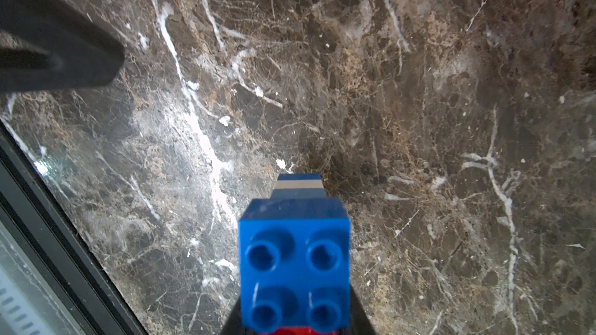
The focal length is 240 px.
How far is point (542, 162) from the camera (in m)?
0.215
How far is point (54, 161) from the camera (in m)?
0.228
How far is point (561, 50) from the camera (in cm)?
19.8
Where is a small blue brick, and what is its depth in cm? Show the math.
Location: (292, 232)
Opposite edges: (240, 265), (348, 265)
Span in pixels = 348 − 240 = 108 px
Real span ≈ 3.0 cm
Distance from the camera = focal length × real span / span in pixels = 240 × 3.0 / 108 = 6.7 cm
